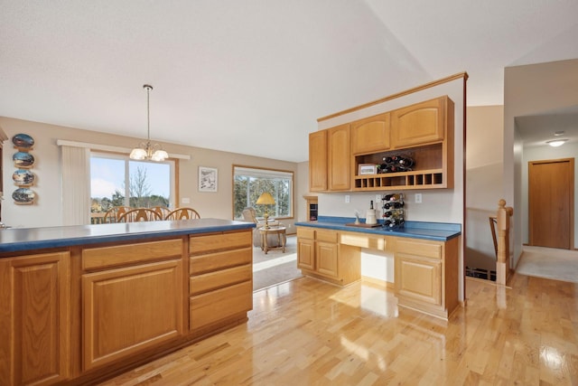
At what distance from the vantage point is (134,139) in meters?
5.00

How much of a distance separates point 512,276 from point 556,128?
2751 mm

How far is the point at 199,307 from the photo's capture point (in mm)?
1994

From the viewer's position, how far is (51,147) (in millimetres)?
4102

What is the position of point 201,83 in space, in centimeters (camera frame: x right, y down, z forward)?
(-111, -140, 320)

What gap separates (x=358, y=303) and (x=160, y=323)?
1972mm

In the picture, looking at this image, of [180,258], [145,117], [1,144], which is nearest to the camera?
[180,258]

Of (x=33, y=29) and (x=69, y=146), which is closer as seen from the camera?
(x=33, y=29)

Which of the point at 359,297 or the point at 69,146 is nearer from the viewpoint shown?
the point at 359,297

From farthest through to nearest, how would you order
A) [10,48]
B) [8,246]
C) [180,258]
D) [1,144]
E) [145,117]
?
1. [145,117]
2. [1,144]
3. [10,48]
4. [180,258]
5. [8,246]

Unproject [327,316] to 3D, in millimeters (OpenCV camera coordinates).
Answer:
(375, 1208, 2445)

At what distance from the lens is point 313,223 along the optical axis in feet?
11.7

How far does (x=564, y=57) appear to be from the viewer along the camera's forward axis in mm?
3209

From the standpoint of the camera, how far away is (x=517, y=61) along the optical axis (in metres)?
3.18

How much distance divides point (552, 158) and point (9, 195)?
10.2m

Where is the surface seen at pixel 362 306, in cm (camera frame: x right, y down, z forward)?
(79, 122, 268)

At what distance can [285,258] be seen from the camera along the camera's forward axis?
4742 millimetres

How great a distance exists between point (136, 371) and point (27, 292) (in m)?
0.85

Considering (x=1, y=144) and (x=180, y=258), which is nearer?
(x=180, y=258)

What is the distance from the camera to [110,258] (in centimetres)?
158

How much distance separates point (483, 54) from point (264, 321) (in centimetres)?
386

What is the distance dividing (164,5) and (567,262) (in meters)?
6.73

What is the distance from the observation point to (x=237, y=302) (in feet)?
7.32
